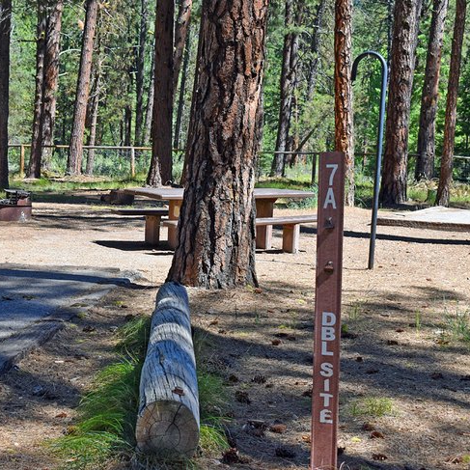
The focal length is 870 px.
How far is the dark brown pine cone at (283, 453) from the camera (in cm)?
380.9
